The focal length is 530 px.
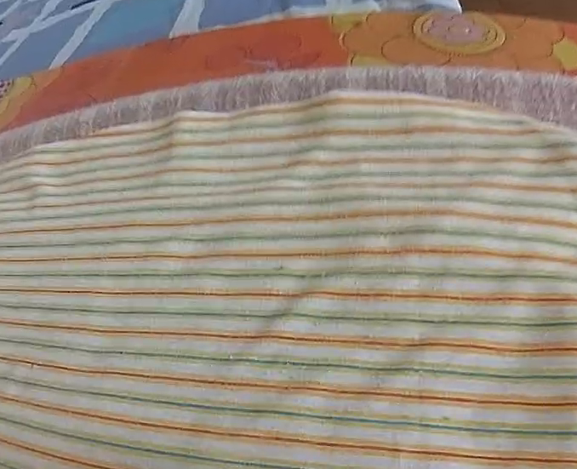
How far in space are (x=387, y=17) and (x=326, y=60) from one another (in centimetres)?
7.4

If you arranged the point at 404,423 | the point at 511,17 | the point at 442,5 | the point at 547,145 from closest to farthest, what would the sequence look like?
1. the point at 404,423
2. the point at 547,145
3. the point at 511,17
4. the point at 442,5

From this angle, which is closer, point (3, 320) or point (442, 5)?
point (3, 320)

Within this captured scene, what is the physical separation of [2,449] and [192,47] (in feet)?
0.999

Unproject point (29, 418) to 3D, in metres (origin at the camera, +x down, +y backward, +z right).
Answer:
(0.070, -0.177, -0.100)

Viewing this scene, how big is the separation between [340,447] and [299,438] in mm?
13

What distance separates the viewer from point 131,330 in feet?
0.639

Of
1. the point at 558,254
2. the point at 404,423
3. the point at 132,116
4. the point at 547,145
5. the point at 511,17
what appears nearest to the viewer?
the point at 404,423

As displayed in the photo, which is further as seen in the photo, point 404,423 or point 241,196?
point 241,196

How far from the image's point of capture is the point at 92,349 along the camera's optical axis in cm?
19.2

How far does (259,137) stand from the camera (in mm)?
252

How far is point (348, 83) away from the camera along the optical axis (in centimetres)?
26.2

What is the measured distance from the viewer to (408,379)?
0.160 metres

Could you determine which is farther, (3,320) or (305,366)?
(3,320)

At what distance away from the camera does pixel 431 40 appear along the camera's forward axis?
12.62 inches

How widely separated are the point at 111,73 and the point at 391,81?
22.7 centimetres

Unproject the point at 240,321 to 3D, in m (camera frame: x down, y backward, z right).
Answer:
(0.031, -0.187, -0.017)

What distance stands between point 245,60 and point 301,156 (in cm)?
13.2

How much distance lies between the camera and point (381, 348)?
16.9cm

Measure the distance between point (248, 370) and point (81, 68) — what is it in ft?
1.118

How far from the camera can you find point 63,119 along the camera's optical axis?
309 mm

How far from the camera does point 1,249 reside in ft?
0.811

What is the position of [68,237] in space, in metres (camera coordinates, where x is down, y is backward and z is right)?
(-0.001, -0.239, -0.106)
